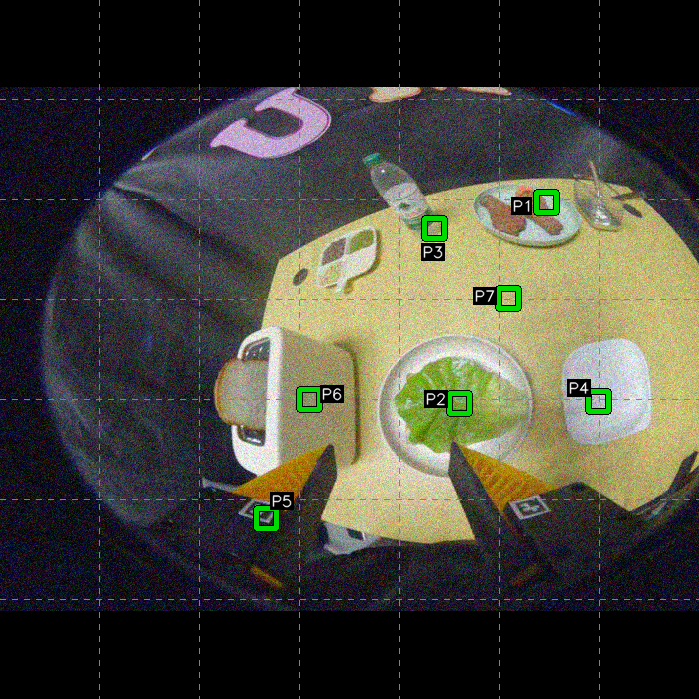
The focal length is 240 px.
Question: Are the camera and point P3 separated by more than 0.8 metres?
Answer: No.

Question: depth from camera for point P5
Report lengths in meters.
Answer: 0.059 metres.

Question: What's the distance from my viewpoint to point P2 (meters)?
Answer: 0.269 metres.

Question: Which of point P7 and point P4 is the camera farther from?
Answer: Point P7.

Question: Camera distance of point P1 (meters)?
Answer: 0.253 metres.

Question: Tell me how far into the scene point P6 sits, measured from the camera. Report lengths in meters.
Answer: 0.299 metres.

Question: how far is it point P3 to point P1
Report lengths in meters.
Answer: 0.255 metres.

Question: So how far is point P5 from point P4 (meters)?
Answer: 0.351 metres.

